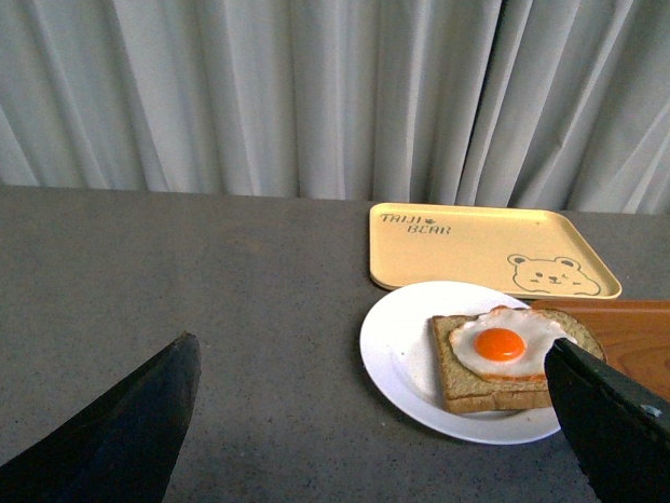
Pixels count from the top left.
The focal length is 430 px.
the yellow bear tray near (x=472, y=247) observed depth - 61.3 cm
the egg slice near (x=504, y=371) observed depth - 37.0 cm
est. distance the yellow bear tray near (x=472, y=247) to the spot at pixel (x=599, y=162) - 27.5 cm
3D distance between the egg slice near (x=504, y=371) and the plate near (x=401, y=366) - 9.1 cm
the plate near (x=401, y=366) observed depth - 40.6 cm
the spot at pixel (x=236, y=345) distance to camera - 43.9 cm
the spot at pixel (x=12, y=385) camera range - 38.8 cm
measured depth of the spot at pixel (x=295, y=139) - 70.4 cm
